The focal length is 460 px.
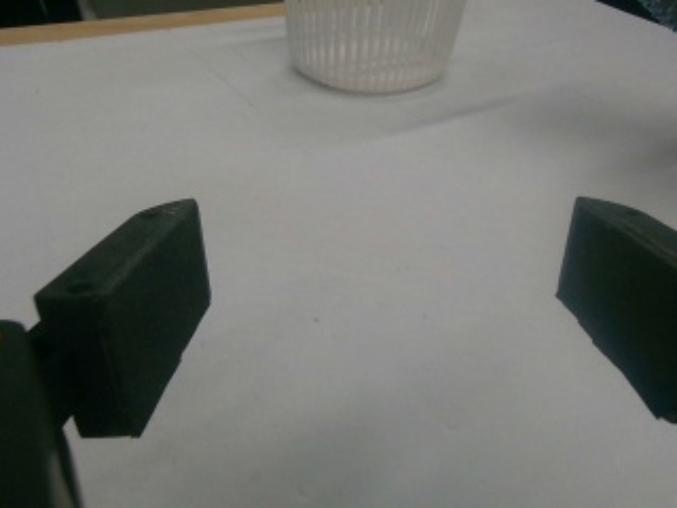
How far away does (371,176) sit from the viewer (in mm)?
252

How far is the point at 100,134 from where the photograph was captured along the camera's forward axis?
263 mm

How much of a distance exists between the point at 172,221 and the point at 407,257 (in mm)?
133

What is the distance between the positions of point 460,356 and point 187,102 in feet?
0.765

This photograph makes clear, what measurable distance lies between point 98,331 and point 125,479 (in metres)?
0.086

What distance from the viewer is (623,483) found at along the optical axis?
0.138 meters

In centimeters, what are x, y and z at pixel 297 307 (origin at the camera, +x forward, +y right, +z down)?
(18.1, -1.6, 2.1)

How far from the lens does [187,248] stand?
9.4cm

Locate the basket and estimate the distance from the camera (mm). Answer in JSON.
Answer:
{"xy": [373, 41], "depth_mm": 296}

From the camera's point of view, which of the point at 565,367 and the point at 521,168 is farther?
the point at 521,168

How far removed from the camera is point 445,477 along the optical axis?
0.137 meters

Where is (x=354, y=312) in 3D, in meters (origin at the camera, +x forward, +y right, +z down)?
(0.182, 0.007, 0.023)

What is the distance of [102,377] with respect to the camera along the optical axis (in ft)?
0.235

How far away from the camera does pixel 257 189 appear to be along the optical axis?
0.773 ft

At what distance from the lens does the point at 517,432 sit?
0.487ft

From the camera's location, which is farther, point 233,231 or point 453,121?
point 453,121

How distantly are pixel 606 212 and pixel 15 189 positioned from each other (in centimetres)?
24.4

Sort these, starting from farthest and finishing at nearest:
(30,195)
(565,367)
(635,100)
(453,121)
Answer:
(635,100)
(453,121)
(30,195)
(565,367)
